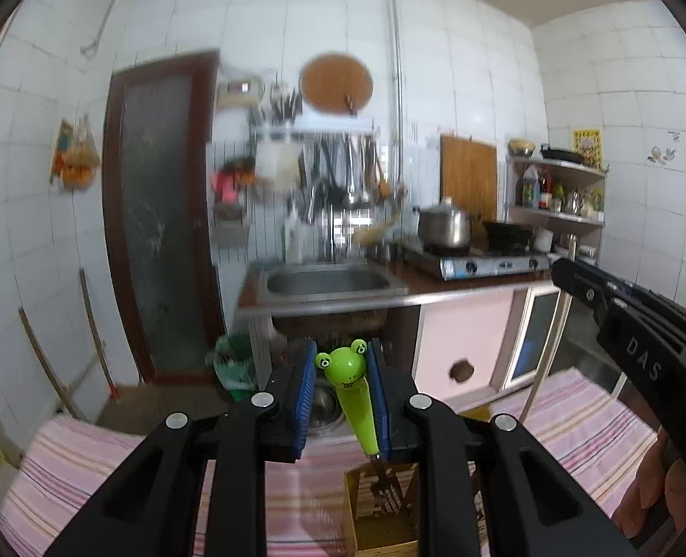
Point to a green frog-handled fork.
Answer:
(354, 389)

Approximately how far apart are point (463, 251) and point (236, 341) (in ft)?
3.715

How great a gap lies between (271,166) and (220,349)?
33.69 inches

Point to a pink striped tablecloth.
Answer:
(111,462)

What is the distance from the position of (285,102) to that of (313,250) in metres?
0.737

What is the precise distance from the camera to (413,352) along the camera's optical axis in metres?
1.016

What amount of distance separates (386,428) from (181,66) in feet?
5.452

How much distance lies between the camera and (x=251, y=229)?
4.240 feet

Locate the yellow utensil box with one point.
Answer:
(381, 517)

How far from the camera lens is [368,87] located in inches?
47.23

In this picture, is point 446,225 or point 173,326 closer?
point 446,225

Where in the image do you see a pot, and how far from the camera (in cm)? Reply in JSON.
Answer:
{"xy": [445, 225], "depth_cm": 108.8}

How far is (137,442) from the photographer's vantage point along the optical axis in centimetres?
28.6

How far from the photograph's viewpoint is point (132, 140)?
1021 mm

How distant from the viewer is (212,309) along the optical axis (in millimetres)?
1374

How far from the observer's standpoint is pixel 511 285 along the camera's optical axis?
1035mm

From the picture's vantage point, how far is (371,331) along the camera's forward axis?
3.412 feet

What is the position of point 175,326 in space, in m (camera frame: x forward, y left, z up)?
(1.364, 0.937, -0.268)

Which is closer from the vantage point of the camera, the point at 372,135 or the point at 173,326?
the point at 372,135

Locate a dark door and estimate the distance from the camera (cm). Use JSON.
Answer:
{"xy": [157, 215], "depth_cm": 117.6}

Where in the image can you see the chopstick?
(550, 348)

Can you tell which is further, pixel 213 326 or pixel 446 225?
pixel 213 326

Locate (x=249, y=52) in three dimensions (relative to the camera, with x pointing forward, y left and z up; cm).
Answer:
(101.7, 46.2, 112.9)
